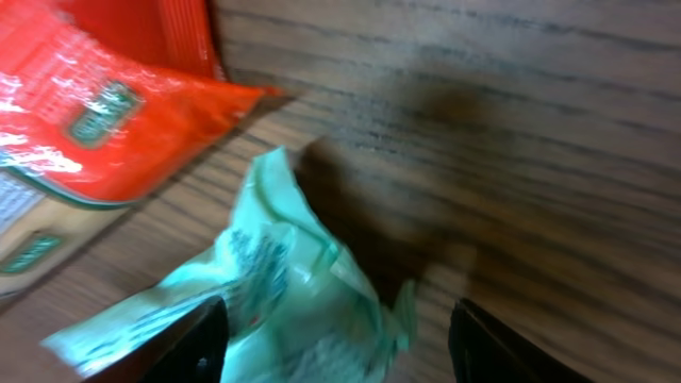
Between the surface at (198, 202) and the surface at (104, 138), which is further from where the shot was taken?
That would be the surface at (198, 202).
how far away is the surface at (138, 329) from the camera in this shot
Estimated at 10.7 cm.
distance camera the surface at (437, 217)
Approximately 10.3 cm.
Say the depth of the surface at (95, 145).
About 8.9 cm.
